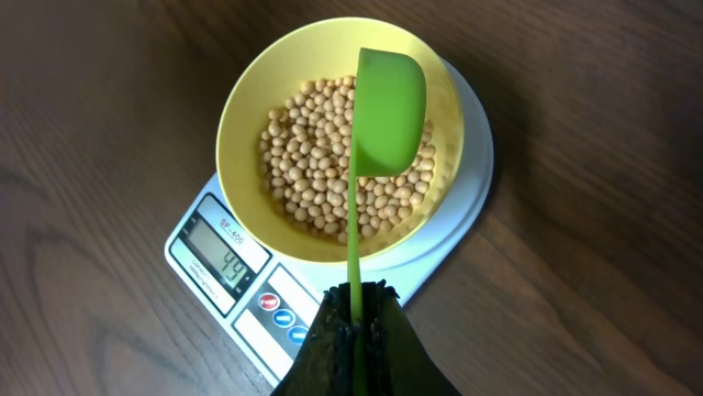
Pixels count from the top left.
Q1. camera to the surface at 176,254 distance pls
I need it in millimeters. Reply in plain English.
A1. The distance between the lens and the surface at 176,254 is 254 mm.

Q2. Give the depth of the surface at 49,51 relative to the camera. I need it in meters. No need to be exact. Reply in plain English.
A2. From where the picture was taken, the surface at 49,51 is about 0.35 m away.

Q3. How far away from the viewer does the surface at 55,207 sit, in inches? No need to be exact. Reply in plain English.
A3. From where the picture was taken, the surface at 55,207 is about 12 in away.

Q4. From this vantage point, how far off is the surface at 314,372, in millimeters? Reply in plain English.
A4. The surface at 314,372 is at a depth of 62 mm.

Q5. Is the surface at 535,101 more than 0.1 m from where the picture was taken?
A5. yes

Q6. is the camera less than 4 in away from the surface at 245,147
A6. no

